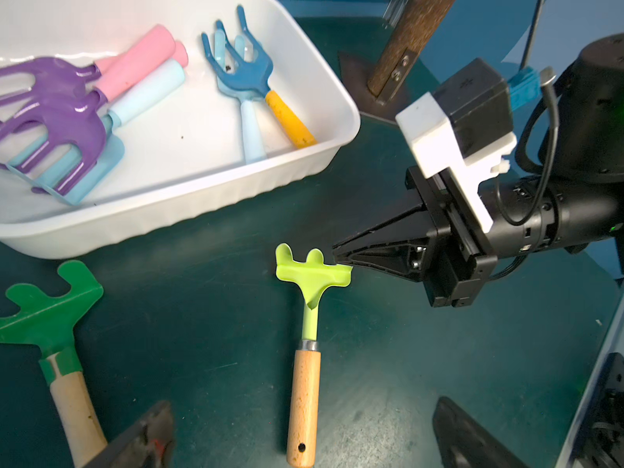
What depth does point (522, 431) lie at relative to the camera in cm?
28.6

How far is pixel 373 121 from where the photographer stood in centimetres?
41.8

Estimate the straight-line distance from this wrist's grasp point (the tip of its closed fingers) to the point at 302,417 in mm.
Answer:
129

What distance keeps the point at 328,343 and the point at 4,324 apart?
24.3cm

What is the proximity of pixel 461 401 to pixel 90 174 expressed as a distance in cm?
41.3

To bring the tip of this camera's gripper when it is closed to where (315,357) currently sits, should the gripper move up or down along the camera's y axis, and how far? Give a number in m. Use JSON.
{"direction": "down", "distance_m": 0.042}

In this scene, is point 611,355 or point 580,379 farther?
point 611,355

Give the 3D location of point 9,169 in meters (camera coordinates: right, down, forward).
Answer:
(-0.238, -0.047, 0.201)

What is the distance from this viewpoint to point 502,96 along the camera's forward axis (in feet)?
0.403

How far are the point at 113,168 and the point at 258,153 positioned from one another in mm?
139

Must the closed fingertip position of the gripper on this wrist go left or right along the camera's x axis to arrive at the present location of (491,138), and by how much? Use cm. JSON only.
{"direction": "right", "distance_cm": 9.0}

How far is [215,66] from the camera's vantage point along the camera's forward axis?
32.6 centimetres

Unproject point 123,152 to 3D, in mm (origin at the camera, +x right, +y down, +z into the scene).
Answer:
(-177, -71, 243)

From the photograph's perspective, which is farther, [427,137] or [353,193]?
[353,193]

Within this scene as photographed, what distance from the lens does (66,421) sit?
154mm

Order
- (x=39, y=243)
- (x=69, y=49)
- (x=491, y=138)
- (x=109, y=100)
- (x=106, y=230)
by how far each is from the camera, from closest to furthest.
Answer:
(x=491, y=138), (x=39, y=243), (x=106, y=230), (x=109, y=100), (x=69, y=49)

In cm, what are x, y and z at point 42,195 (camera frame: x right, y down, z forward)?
(-22.6, -3.0, 21.4)

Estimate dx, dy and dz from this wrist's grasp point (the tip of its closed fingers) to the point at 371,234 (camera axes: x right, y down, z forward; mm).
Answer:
(49, -52, 113)

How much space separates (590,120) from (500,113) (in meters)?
0.080

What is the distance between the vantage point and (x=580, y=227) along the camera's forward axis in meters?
0.181

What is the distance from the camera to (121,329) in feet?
0.650

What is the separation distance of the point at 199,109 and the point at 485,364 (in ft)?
1.428

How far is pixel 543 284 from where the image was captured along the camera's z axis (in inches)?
15.79

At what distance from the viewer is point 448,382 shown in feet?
0.914

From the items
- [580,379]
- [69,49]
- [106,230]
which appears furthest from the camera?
[580,379]

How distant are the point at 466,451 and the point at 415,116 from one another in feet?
0.452

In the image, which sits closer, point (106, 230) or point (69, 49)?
point (106, 230)
